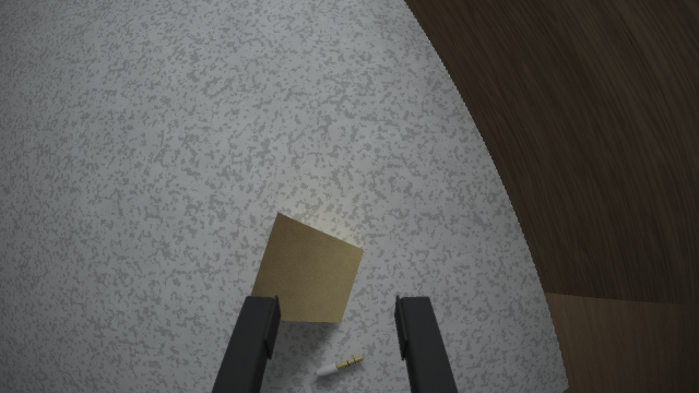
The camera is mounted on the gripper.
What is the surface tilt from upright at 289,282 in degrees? About 37°.
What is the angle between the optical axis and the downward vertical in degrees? About 12°.
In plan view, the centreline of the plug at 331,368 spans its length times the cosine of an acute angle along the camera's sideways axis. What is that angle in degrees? About 21°.
